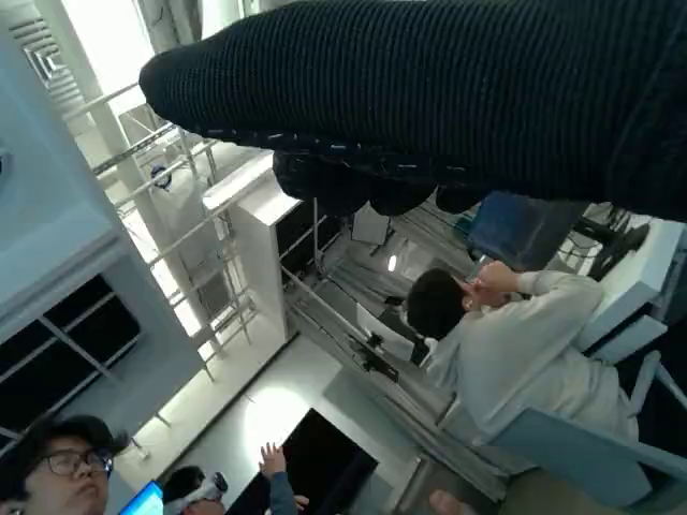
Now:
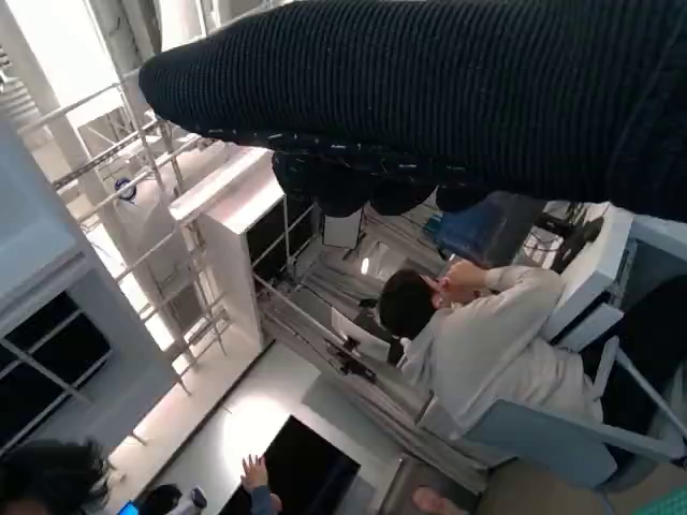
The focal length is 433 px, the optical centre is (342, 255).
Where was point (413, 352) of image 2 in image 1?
[440, 353]
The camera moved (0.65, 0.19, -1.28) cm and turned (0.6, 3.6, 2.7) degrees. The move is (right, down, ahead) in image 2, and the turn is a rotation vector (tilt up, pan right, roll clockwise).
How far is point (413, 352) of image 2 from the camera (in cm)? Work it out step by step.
Same point in image 1: (440, 353)
Lens distortion: small
Corrected for the turn = (440, 353) rotated by (-0.6, -3.6, -2.7) degrees = (417, 352)
Parallax in x = 417 − 413 = 4 px, too small to triangulate
Depth by eye ≈ 126.9 cm
